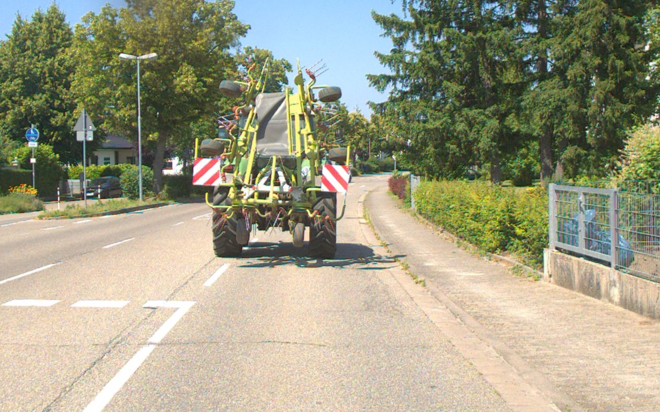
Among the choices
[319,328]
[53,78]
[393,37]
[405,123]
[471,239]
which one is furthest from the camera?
[53,78]

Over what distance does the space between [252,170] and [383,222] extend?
45.2ft

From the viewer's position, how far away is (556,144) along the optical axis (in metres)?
42.1

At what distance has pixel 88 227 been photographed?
80.3 feet

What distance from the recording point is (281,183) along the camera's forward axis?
572 inches

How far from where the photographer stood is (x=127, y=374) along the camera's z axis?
6.77 metres

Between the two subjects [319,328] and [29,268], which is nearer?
[319,328]

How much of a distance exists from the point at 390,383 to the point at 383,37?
33.8 meters

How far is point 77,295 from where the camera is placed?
11.2m

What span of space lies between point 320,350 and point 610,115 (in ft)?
94.9

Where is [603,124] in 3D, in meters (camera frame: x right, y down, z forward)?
(10.99, -3.14, 35.11)

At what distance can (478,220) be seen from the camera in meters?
17.4

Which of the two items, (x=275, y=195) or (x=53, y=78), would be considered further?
(x=53, y=78)

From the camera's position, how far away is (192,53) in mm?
42076

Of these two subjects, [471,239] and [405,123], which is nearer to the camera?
[471,239]

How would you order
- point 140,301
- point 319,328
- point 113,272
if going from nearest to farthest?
point 319,328
point 140,301
point 113,272

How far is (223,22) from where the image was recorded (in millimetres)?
46028

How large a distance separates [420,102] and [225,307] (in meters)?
28.3

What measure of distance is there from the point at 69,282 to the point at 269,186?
4626 mm

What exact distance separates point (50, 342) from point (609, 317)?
5.71 m

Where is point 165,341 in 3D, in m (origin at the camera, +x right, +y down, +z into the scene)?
(-1.53, 1.20, 8.03)

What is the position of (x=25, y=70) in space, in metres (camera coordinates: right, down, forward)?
(-19.90, -8.44, 55.96)

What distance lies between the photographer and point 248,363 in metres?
7.23
